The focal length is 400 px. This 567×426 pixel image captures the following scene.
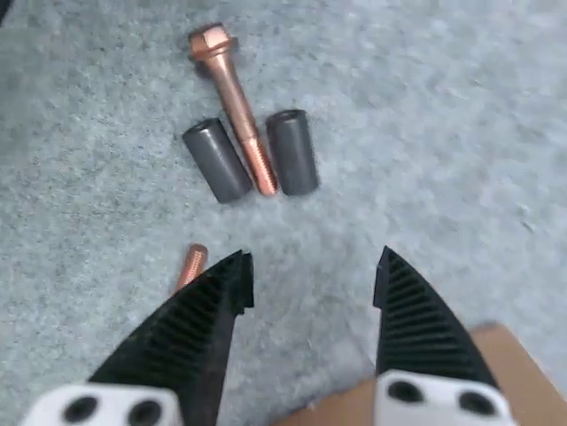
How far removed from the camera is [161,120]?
176mm

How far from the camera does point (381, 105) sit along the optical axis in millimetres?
186

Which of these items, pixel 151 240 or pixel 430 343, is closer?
pixel 430 343

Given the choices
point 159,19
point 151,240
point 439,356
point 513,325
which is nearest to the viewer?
point 439,356

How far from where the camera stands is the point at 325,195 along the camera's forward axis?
204 mm

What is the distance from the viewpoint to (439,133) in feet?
0.637

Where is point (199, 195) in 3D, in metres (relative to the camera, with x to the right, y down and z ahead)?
(-0.037, -0.006, 0.194)

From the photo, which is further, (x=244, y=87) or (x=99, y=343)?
(x=99, y=343)

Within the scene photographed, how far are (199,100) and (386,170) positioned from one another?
0.316 ft

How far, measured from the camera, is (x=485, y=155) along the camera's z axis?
7.92 inches

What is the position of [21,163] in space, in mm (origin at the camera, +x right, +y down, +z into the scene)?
(-112, -19, 177)

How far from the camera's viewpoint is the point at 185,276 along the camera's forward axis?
0.208 metres

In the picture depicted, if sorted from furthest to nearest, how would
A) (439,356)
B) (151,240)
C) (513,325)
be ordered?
1. (513,325)
2. (151,240)
3. (439,356)

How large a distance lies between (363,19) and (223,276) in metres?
0.122

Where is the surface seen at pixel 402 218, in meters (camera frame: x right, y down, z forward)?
(0.067, 0.006, 0.214)

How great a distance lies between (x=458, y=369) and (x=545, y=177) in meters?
0.170

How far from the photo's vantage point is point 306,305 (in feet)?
0.764

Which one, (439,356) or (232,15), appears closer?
(439,356)

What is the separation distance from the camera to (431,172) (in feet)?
0.666

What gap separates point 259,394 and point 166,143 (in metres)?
0.172

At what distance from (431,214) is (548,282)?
0.318 feet

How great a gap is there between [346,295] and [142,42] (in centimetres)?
16.6

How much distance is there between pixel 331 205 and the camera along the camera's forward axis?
8.14 inches
